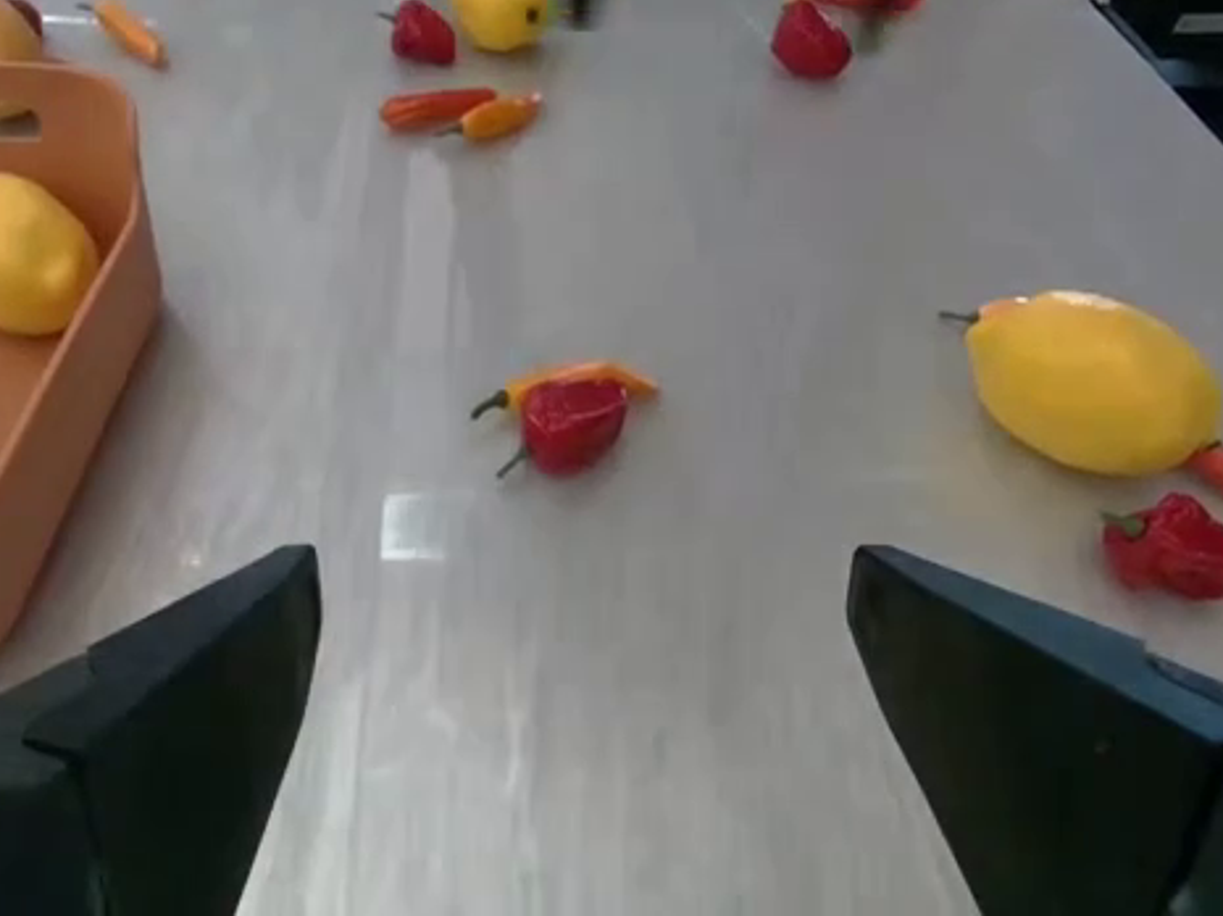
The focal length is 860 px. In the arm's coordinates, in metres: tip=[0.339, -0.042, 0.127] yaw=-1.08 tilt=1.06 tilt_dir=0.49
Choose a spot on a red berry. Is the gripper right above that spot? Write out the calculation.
Red berry: at (811, 46)
Where the gripper would land: (551, 873)
Offset right in the picture ~ 0.135 m
Offset up in the picture ~ 0.358 m
Picture right, in the arm's axes = (cos(yaw), sin(yaw)) = (cos(-1.08), sin(-1.08)) = (0.471, -0.882)
Picture up, in the arm's axes = (-sin(yaw), cos(yaw)) = (0.882, 0.471)
Move = offset right * picture right + offset up * picture up = 0.135 * (0.471, -0.882) + 0.358 * (0.882, 0.471) = (0.379, 0.050) m
Goal = tip + move = (0.339, -0.042) + (0.379, 0.050) = (0.718, 0.008) m
Distance to move = sqrt(0.379**2 + 0.050**2) = 0.382 m
Lined up (within 0.02 m)? 0.382 >= 0.02, so no
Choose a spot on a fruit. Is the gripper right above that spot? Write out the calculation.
Fruit: at (6, 243)
Where the gripper would land: (551, 873)
Offset right in the picture ~ -0.178 m
Offset up in the picture ~ 0.177 m
Picture right, in the arm's axes = (cos(yaw), sin(yaw)) = (cos(-1.08), sin(-1.08)) = (0.471, -0.882)
Picture up, in the arm's axes = (-sin(yaw), cos(yaw)) = (0.882, 0.471)
Move = offset right * picture right + offset up * picture up = -0.178 * (0.471, -0.882) + 0.177 * (0.882, 0.471) = (0.072, 0.240) m
Goal = tip + move = (0.339, -0.042) + (0.072, 0.240) = (0.411, 0.198) m
Distance to move = sqrt(0.072**2 + 0.240**2) = 0.251 m
Lined up (within 0.02 m)? 0.251 >= 0.02, so no
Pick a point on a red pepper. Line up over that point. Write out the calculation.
Red pepper: at (1174, 548)
Where the gripper would land: (551, 873)
Offset right in the picture ~ 0.172 m
Offset up in the picture ~ 0.074 m
Picture right, in the arm's axes = (cos(yaw), sin(yaw)) = (cos(-1.08), sin(-1.08)) = (0.471, -0.882)
Picture up, in the arm's axes = (-sin(yaw), cos(yaw)) = (0.882, 0.471)
Move = offset right * picture right + offset up * picture up = 0.172 * (0.471, -0.882) + 0.074 * (0.882, 0.471) = (0.146, -0.117) m
Goal = tip + move = (0.339, -0.042) + (0.146, -0.117) = (0.485, -0.159) m
Distance to move = sqrt(0.146**2 + (-0.117)**2) = 0.187 m
Lined up before moving (within 0.02 m)? 0.187 >= 0.02, so no
